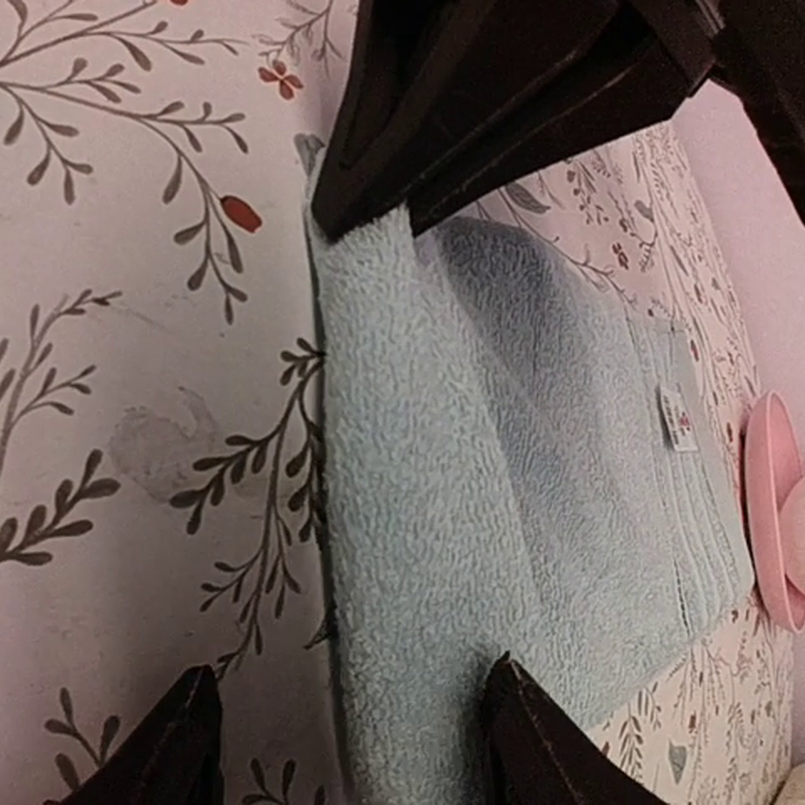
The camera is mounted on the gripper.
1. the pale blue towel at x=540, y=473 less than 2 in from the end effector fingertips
no
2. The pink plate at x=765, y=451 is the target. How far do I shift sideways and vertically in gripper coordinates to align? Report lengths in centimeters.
28.7 cm to the right, 8.1 cm down
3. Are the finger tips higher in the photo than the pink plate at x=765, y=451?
no
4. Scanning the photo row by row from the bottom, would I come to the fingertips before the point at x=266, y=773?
no
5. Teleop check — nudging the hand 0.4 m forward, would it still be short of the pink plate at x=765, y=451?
no
